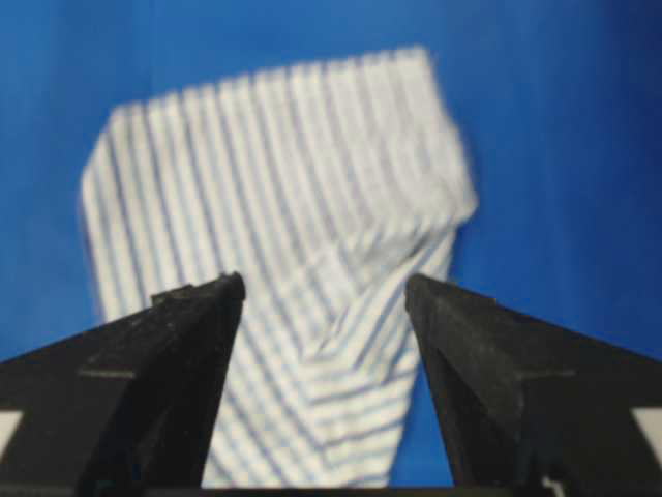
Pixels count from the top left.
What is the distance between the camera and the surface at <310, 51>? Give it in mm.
506 mm
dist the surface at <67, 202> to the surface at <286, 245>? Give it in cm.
14.8 cm
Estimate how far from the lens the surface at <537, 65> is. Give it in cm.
52.2 cm
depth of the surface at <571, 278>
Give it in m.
0.461 m
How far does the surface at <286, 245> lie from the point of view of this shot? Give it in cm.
45.0 cm
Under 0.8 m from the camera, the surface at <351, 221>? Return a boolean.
true
